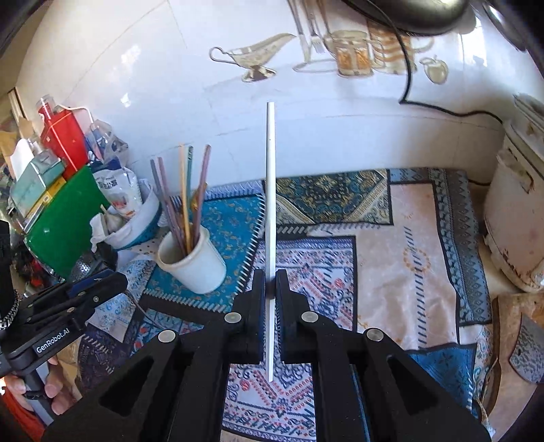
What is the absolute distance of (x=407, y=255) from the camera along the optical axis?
0.905 feet

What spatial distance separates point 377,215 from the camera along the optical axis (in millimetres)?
350

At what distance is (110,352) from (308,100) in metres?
0.60

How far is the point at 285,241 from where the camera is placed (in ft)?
1.22

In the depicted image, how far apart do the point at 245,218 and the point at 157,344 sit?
38.9 centimetres

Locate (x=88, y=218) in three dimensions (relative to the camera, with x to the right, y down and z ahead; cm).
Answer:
(-48.4, -1.7, 42.1)

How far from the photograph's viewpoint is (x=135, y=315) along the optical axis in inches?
13.27

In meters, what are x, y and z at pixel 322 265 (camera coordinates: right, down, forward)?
(0.089, 0.063, 0.319)

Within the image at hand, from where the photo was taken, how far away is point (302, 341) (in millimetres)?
69

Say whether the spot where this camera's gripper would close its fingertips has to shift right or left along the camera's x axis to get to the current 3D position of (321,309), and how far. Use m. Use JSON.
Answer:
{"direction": "right", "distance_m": 0.076}

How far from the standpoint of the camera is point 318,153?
0.35 meters

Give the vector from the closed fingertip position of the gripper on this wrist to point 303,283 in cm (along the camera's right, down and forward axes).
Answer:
(5.5, 5.2, 17.6)

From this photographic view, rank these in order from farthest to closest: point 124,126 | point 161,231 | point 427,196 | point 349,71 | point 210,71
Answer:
1. point 161,231
2. point 124,126
3. point 427,196
4. point 210,71
5. point 349,71

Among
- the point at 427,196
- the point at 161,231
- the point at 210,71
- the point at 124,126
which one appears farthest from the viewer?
the point at 161,231

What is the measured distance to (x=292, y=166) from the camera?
14.98 inches

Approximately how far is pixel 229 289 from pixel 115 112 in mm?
463

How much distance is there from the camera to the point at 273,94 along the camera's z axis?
283 mm

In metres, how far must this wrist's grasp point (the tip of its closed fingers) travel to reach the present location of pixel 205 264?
0.20

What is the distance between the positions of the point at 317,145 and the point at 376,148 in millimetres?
104

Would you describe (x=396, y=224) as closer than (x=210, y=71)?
No

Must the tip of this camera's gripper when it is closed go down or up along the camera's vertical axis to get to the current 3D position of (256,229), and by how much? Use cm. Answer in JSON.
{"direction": "up", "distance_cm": 2.7}

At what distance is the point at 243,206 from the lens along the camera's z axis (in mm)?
455

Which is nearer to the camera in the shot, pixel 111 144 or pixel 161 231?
pixel 111 144

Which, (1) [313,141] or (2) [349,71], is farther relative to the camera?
(1) [313,141]

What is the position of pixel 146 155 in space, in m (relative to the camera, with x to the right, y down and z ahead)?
(-0.286, -0.166, 0.426)

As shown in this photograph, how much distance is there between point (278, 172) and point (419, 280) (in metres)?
0.32

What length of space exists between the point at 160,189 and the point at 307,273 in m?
0.28
